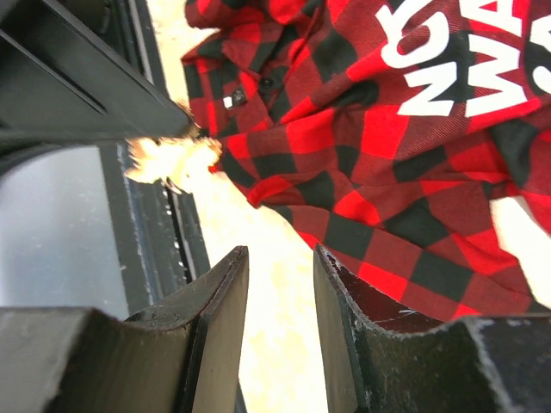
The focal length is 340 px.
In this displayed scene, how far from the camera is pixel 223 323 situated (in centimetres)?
8.7

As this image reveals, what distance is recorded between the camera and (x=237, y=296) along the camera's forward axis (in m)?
0.110

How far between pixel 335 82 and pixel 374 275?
0.505 feet

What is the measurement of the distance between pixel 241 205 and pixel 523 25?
271 millimetres

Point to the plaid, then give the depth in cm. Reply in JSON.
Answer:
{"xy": [370, 146], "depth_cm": 24.0}

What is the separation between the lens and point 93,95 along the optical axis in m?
0.147

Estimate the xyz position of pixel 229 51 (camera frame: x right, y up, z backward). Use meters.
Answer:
(-0.054, 0.164, -0.344)

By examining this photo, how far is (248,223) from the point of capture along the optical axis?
361mm

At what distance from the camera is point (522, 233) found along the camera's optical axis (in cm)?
23.8

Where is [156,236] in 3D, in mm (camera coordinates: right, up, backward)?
(-160, -31, -428)

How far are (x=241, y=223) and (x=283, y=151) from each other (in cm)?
11.0

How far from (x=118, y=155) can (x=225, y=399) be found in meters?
0.448

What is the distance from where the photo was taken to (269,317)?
1.138 feet

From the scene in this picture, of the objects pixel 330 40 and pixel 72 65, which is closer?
pixel 72 65

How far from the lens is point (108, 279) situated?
472 mm

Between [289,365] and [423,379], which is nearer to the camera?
[423,379]

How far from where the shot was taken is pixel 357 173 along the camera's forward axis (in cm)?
25.3

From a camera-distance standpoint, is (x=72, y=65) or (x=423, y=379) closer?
(x=423, y=379)
